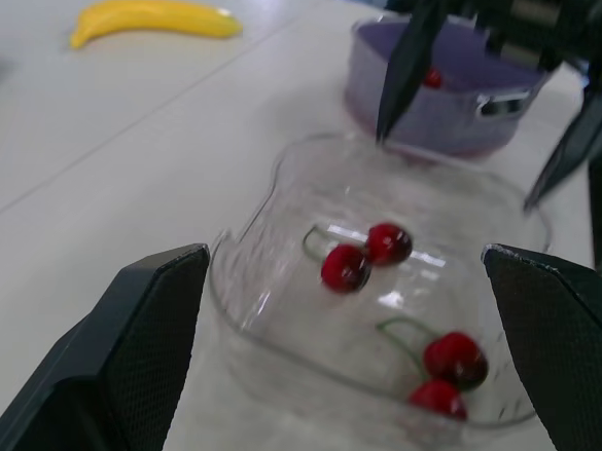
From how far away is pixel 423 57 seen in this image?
0.611ft

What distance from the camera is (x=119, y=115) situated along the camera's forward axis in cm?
35.8

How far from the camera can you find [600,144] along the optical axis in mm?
156

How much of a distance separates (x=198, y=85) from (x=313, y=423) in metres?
0.339

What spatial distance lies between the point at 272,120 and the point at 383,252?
18.4 centimetres

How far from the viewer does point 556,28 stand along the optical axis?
6.55 inches

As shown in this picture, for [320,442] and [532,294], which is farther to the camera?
[320,442]

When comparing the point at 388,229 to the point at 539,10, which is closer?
the point at 539,10

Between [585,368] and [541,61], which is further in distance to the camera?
[541,61]

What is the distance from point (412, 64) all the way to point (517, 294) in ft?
0.437

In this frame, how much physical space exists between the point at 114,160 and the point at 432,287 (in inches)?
9.92

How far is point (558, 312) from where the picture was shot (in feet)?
0.235

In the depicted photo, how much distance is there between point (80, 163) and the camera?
308 millimetres

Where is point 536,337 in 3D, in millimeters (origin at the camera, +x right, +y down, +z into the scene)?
(47, 22, 79)

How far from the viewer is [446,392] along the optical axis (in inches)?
7.31

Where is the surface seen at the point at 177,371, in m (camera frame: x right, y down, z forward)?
(-0.024, 0.029, 0.079)

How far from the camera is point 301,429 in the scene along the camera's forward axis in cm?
19.1

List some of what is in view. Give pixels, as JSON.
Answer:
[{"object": "purple colander", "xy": [443, 94]}]
